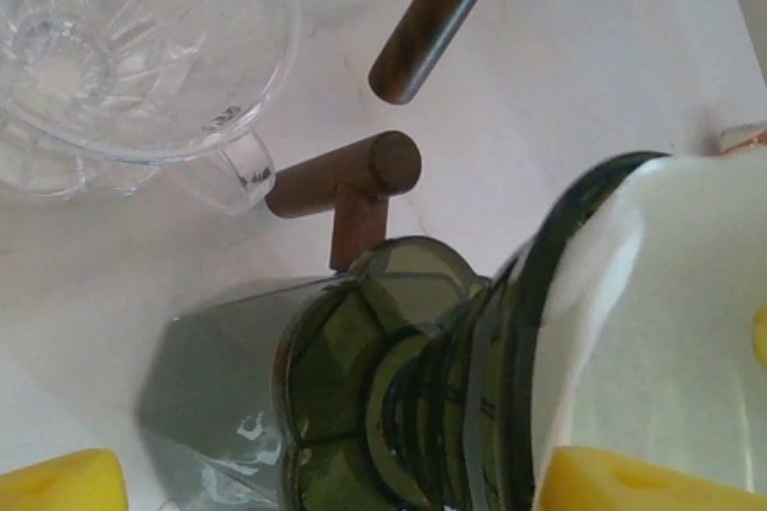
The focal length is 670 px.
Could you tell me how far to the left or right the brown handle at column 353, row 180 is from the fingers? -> Right by 0.3 inches
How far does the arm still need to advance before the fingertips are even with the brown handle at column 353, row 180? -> 4.8 inches
